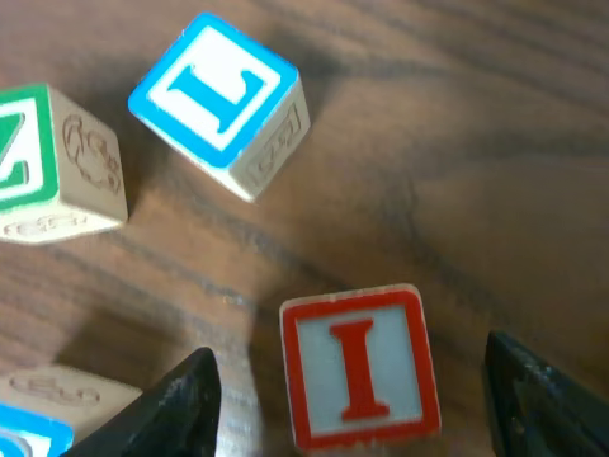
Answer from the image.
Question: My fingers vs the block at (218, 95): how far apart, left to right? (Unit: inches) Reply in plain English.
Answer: Lining my fingers up with the block at (218, 95) takes a sideways move of 1.1 inches left.

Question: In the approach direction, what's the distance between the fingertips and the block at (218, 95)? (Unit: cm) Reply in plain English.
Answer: Ignoring sideways offset, the block at (218, 95) is ahead of the fingertips along the gripper's axis by 2.7 centimetres.

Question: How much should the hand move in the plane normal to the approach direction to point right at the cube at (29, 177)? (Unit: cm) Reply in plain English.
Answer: To center the cube at (29, 177) on the tool axis, the gripper moves 7.0 centimetres left and 4.3 centimetres up.

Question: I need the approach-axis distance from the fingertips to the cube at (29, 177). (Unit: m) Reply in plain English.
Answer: Along the gripper's pointing direction, the cube at (29, 177) lies ahead of the fingertips by 0.016 metres.

